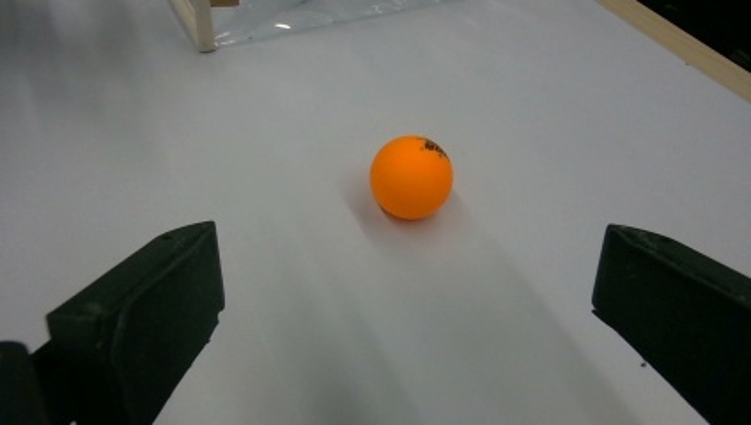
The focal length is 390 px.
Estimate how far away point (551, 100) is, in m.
0.268
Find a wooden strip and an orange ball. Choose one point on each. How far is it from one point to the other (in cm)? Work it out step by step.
Wooden strip: at (689, 48), depth ≈ 36.9 cm
Orange ball: at (410, 169), depth ≈ 17.2 cm
Gap in the image plane ≈ 32.0 cm
Depth gap = 36.9 − 17.2 = 19.7 cm
Distance = √(gap in the image plane² + depth gap²) = √(32.0² + 19.7²) = 37.6 cm
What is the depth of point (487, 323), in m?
0.174
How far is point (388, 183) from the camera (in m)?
0.176
